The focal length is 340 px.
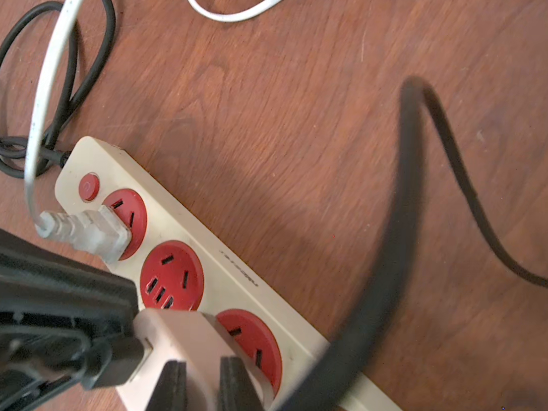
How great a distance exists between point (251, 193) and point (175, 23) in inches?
5.00

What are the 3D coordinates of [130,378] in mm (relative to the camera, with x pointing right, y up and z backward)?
(-48, -54, -109)

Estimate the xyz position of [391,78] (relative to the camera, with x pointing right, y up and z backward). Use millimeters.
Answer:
(52, 55, -167)

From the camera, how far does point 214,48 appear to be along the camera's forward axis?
20.3 centimetres

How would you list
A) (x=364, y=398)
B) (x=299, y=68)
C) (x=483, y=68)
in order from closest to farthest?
(x=364, y=398) < (x=483, y=68) < (x=299, y=68)

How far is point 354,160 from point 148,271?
110 millimetres

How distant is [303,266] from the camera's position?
167 millimetres

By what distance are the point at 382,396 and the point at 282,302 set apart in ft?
0.160

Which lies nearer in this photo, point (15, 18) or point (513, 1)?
point (513, 1)

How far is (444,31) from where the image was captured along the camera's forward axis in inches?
6.43

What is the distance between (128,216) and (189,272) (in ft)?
0.159

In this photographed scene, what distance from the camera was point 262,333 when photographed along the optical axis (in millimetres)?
138

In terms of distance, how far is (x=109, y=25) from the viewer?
9.09 inches

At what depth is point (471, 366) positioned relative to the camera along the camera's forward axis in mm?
144

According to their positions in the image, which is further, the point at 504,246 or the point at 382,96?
the point at 382,96

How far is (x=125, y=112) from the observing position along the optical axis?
0.719 ft

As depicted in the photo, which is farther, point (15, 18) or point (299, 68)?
point (15, 18)

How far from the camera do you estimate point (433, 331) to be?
0.488ft

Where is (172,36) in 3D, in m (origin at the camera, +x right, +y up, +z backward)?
(-0.069, 0.107, -0.216)

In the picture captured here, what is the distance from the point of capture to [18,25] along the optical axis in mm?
268

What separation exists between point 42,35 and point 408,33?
29.7cm

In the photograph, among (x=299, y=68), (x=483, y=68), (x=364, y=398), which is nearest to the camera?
(x=364, y=398)
